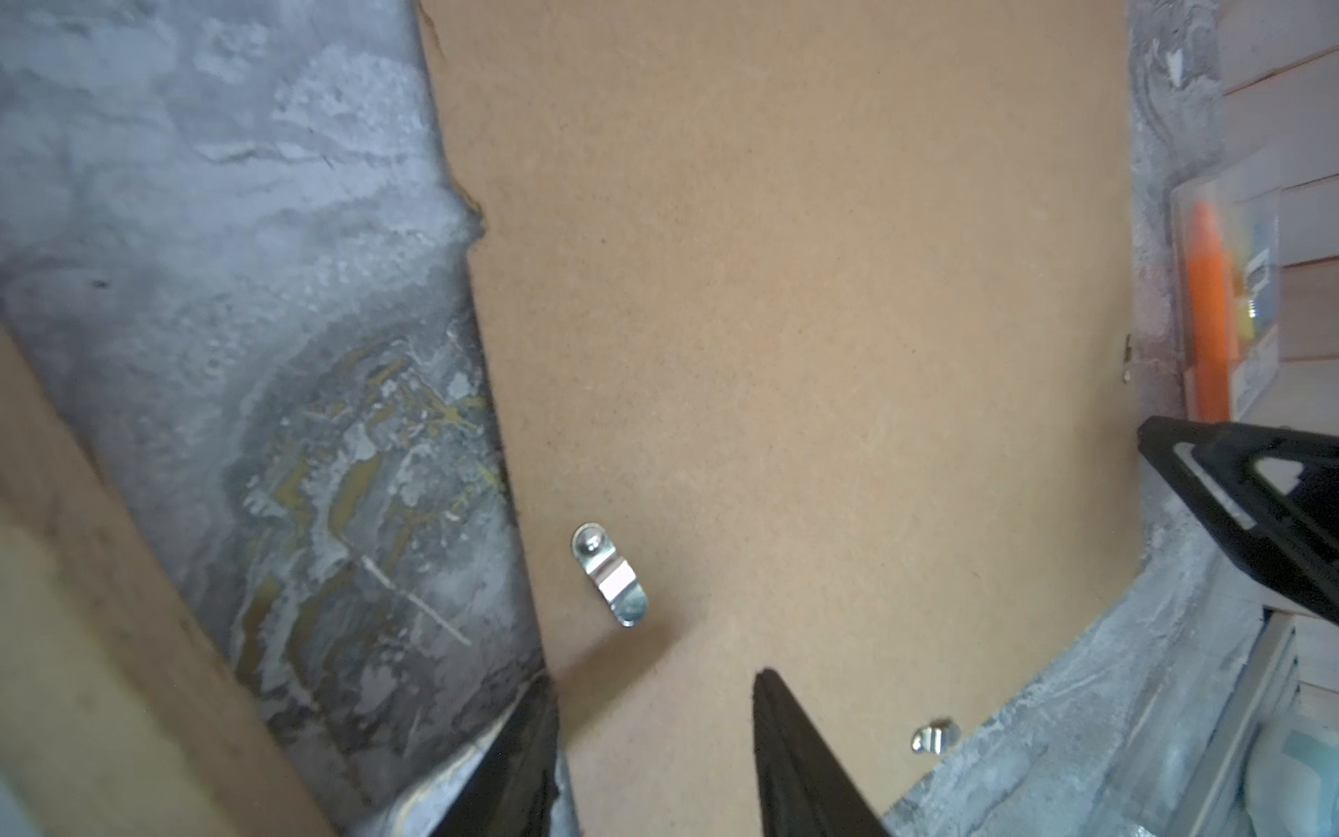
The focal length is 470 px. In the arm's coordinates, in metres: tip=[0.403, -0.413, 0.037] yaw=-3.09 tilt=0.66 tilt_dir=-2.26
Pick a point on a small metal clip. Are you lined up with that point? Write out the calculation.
Small metal clip: pixel (607, 568)
Where the gripper would land if lowered vertically: (616, 666)
Error right in the picture: about -0.003 m
Error up in the picture: about 0.022 m
Picture right, in the arm's axes = (cos(yaw), sin(yaw)) = (cos(-3.09), sin(-3.09)) = (-0.999, -0.052)
Picture up, in the arm's axes = (-sin(yaw), cos(yaw)) = (0.052, -0.999)
Move = error right * picture right + error up * picture up = -0.003 * (-0.999, -0.052) + 0.022 * (0.052, -0.999) = (0.004, -0.022) m
Goal = tip + move = (0.403, -0.413) + (0.004, -0.022) = (0.407, -0.435) m
Length of the move = sqrt(0.004^2 + (-0.022)^2) = 0.022 m
Lined up (within 0.02 m)? 0.022 >= 0.02, so no
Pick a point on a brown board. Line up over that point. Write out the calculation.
Brown board: pixel (802, 254)
Where the gripper would land if lowered vertically: (616, 666)
Error right in the picture: about 0.051 m
Error up in the picture: about 0.095 m
Picture right, in the arm's axes = (cos(yaw), sin(yaw)) = (cos(-3.09), sin(-3.09)) = (-0.999, -0.052)
Picture up, in the arm's axes = (-sin(yaw), cos(yaw)) = (0.052, -0.999)
Move = error right * picture right + error up * picture up = 0.051 * (-0.999, -0.052) + 0.095 * (0.052, -0.999) = (-0.046, -0.098) m
Goal = tip + move = (0.403, -0.413) + (-0.046, -0.098) = (0.357, -0.511) m
Length of the move = sqrt((-0.046)^2 + (-0.098)^2) = 0.108 m
Lined up already (within 0.02 m)? 0.108 >= 0.02, so no
